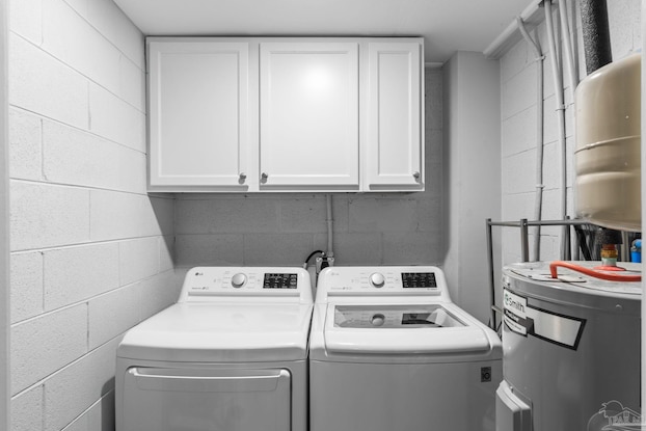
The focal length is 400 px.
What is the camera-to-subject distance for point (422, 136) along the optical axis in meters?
2.05

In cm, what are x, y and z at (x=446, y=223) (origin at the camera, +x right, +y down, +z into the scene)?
(74, 5, 238)

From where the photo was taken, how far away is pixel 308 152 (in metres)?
2.03

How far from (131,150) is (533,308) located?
180 cm

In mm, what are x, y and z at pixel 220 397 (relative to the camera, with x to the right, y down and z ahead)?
(-368, 654, 1431)

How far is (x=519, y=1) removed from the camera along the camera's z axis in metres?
1.71

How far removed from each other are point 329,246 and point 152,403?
1254mm

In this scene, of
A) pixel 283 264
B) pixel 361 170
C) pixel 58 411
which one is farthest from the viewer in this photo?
pixel 283 264

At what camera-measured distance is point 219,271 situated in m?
2.16

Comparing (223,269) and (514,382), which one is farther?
(223,269)

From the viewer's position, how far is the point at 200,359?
1.45 metres

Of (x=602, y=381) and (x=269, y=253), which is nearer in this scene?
(x=602, y=381)

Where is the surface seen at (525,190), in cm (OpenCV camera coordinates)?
(102, -13, 201)

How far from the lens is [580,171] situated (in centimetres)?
60

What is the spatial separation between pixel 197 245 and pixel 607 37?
216 cm

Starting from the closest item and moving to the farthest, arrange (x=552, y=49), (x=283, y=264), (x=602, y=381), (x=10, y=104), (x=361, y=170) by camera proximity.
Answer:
(x=602, y=381) → (x=10, y=104) → (x=552, y=49) → (x=361, y=170) → (x=283, y=264)

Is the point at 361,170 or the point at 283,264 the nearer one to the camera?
the point at 361,170

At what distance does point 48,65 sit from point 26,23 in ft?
0.44

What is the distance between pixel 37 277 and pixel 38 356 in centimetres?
25

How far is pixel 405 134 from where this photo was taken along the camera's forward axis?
204 centimetres

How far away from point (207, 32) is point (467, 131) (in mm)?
1492

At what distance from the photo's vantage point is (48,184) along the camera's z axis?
1290 mm

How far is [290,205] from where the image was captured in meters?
2.42
